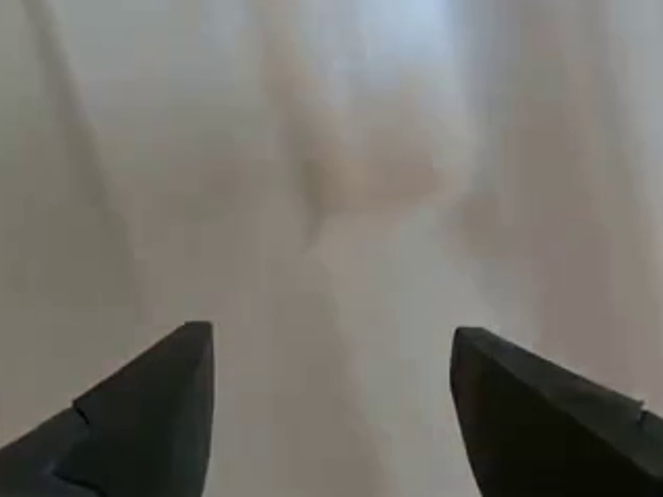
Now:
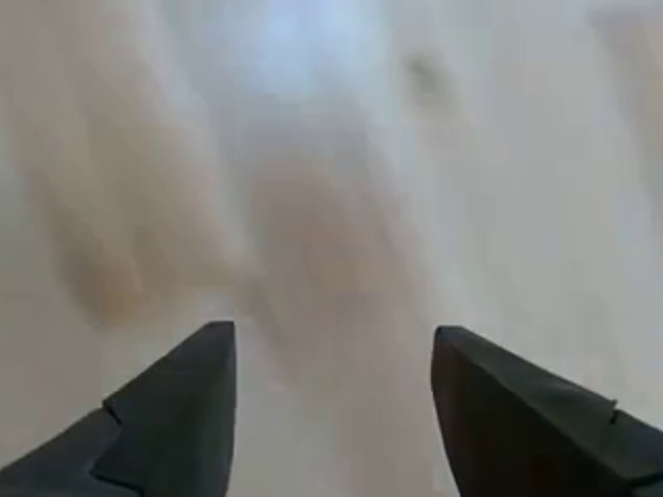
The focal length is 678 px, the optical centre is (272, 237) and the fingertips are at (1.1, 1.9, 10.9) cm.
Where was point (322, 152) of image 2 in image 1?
[569, 63]
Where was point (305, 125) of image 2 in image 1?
[557, 35]
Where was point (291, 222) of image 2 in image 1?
[529, 132]
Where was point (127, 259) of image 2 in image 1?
[356, 161]
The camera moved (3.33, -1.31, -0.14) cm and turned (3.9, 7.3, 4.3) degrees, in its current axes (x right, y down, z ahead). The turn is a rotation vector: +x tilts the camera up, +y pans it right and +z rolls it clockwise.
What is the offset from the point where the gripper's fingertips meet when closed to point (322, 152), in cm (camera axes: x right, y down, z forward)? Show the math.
Match in image 1: (569, 63)
Lens distortion: small
With the camera's turn undone = (569, 63) rotated by (-3.9, -7.3, -4.3) degrees = (456, 101)
Parallax in x = 456 − 322 = 134 px
Pixels from centre = 456 − 272 = 184 px
Depth = (focal length × move right − pixels from centre × move ahead) / parallax = (678 × 3.33 − 184 × (-0.14)) / 134 = (2257.74 − (-25.76)) / 134 = 2283.5 / 134 = 17.0 cm
Right of the camera = (x − centre x) × depth / focal length = (322 − 272) × 17.0 / 678 = 1.3 cm
Down from the camera = (y − centre y) × depth / focal length = (152 − 237) × 17.0 / 678 = -2.1 cm
Offset = (right, down, depth) − fingertips = (1.3, -2.1, 17.0) − (1.1, 1.9, 10.9) = (0.2, -4.0, 6.1) cm
Would closing now pinch that exact spot? no
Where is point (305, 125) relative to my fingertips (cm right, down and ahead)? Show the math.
Match in image 1: (557, 35)
Lens distortion: small
With the camera's turn undone = (557, 35) rotated by (-3.9, -7.3, -4.3) degrees = (443, 75)
Parallax in x = 443 − 305 = 138 px
Pixels from centre = 443 − 272 = 171 px
Depth = (focal length × move right − pixels from centre × move ahead) / parallax = (678 × 3.33 − 171 × (-0.14)) / 138 = (2257.74 − (-23.94)) / 138 = 2281.68 / 138 = 16.5 cm
Right of the camera = (x − centre x) × depth / focal length = (305 − 272) × 16.5 / 678 = 0.8 cm
Down from the camera = (y − centre y) × depth / focal length = (125 − 237) × 16.5 / 678 = -2.7 cm
Offset = (right, down, depth) − fingertips = (0.8, -2.7, 16.5) − (1.1, 1.9, 10.9) = (-0.3, -4.6, 5.6) cm
Would closing now pinch that exact spot? no
